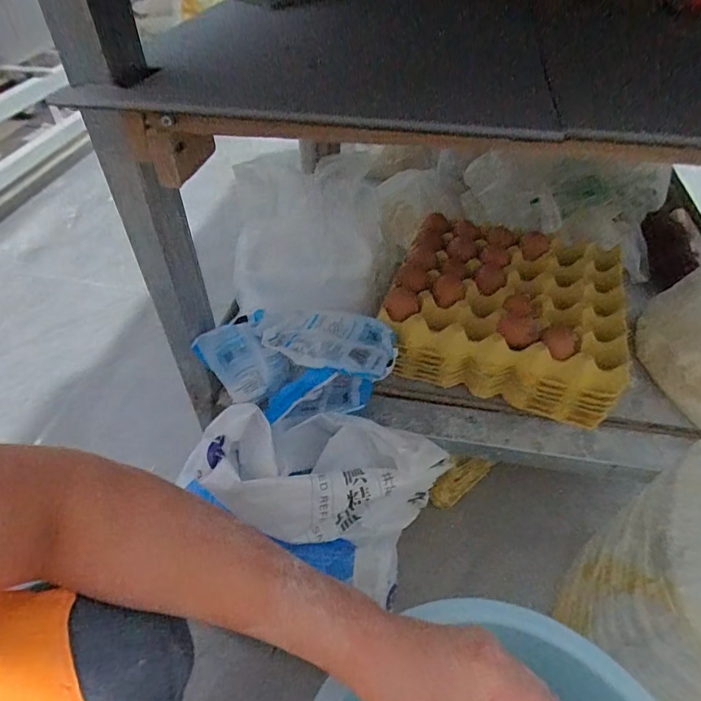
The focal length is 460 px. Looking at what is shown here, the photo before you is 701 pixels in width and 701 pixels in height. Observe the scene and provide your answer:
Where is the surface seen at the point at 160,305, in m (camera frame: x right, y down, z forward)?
(-0.210, -0.050, 0.510)

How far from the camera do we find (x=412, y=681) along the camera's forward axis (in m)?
0.287

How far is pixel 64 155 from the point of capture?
5.597 ft

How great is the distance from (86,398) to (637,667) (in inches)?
41.90

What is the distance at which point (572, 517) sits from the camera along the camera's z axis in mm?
757

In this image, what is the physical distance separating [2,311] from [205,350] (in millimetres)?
930

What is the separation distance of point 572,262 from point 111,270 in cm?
108.7

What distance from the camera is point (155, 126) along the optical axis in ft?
1.133

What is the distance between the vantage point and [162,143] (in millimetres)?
368

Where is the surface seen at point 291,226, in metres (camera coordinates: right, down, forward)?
(-0.073, -0.154, 0.571)

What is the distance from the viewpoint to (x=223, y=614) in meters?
0.303

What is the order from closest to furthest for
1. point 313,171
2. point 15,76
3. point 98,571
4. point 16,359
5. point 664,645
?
point 98,571 → point 664,645 → point 313,171 → point 16,359 → point 15,76

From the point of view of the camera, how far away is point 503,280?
0.650 meters

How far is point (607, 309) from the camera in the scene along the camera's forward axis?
0.603 meters

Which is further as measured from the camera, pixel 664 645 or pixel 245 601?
pixel 664 645

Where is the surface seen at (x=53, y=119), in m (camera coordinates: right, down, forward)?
(-1.153, -0.895, 1.783)

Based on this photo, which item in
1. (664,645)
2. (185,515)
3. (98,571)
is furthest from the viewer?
(664,645)

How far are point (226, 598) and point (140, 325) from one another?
3.012 feet

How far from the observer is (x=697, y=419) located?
60.4cm

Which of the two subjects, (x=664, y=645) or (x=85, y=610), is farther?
(x=664, y=645)

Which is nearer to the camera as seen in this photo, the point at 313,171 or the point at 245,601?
the point at 245,601

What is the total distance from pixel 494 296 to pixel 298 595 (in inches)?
18.09

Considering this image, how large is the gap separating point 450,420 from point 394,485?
0.127m
